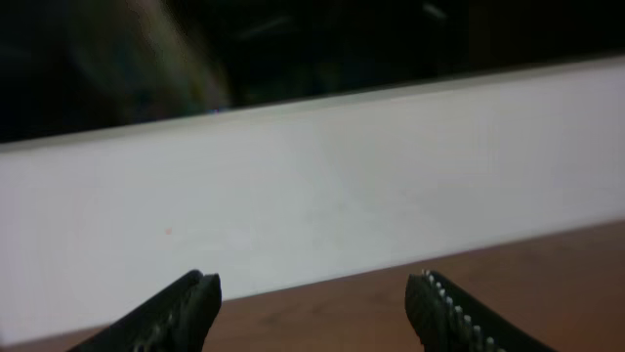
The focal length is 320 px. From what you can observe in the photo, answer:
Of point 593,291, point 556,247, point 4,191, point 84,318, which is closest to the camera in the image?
point 593,291

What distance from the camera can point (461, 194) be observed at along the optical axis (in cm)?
70.3

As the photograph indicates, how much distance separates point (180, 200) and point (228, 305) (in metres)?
0.231

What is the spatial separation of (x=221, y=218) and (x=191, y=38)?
359 millimetres

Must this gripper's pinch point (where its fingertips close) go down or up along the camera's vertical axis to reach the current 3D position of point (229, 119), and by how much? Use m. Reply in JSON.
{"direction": "up", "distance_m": 0.145}

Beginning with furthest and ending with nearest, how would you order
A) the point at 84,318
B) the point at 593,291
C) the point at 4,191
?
the point at 84,318
the point at 4,191
the point at 593,291

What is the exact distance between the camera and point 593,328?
0.452 m

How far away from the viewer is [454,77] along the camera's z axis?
0.700m

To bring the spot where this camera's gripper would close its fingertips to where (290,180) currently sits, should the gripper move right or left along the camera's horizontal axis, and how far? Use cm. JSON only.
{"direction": "left", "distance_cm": 4.9}

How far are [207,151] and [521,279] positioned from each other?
0.644 meters

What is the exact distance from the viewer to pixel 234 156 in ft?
2.058

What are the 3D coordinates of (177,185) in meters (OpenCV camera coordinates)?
(-0.271, 0.017, 0.621)

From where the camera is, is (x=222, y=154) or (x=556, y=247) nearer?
(x=222, y=154)

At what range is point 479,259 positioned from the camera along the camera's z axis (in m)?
0.678

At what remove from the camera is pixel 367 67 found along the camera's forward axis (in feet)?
2.210

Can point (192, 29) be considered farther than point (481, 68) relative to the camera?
No

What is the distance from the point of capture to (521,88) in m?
0.684

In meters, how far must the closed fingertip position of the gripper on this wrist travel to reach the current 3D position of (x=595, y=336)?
0.550

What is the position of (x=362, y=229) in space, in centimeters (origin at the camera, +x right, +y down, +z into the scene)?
(10.2, 11.3, 68.4)

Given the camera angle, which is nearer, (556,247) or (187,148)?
(187,148)

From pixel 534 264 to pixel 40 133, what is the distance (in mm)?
1008

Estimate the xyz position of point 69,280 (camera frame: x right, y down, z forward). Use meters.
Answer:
(-0.487, 0.205, 0.623)

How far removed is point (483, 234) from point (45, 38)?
0.981 meters

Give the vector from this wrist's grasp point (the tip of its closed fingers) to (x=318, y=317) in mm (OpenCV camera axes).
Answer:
(7, 215, 466)

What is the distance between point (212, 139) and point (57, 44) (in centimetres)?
33.4

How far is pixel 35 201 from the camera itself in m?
0.595

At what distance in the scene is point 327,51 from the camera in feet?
2.155
